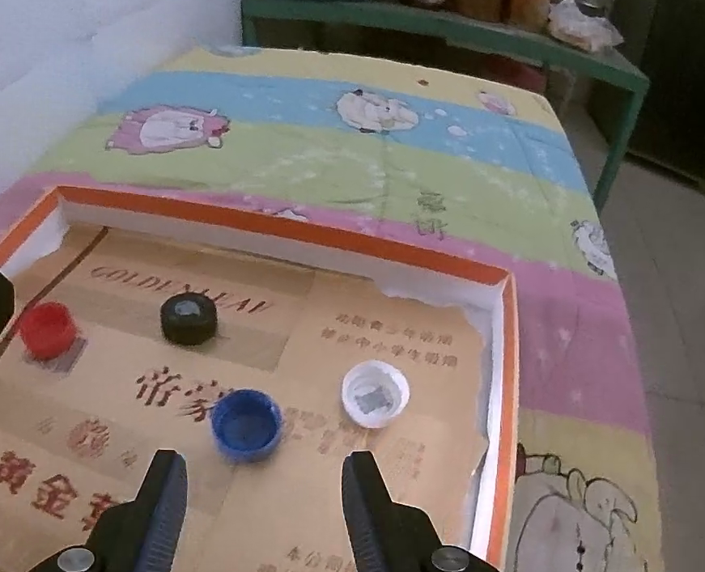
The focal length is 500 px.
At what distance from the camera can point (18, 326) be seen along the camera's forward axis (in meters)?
0.233

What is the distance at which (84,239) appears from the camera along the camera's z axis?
0.991ft

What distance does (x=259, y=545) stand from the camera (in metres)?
0.178

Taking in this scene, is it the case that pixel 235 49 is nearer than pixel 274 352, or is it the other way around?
pixel 274 352

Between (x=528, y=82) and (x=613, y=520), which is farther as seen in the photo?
(x=528, y=82)

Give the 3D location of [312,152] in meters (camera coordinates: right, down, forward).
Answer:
(-0.031, -0.112, 0.408)

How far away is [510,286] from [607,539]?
0.142m

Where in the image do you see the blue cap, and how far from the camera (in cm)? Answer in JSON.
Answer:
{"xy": [248, 425], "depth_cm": 20.8}

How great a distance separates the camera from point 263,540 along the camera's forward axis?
18.1cm

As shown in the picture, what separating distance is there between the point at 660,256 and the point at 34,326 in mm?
1573

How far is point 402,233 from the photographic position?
340mm

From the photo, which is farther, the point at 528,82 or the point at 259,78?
the point at 528,82

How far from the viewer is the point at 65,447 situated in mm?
193

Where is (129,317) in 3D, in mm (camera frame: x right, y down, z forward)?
(-120, 16, 250)

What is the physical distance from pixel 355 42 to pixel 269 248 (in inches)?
56.10

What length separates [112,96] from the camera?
502 millimetres

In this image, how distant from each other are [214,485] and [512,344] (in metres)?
0.154

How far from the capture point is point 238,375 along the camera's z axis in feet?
0.763
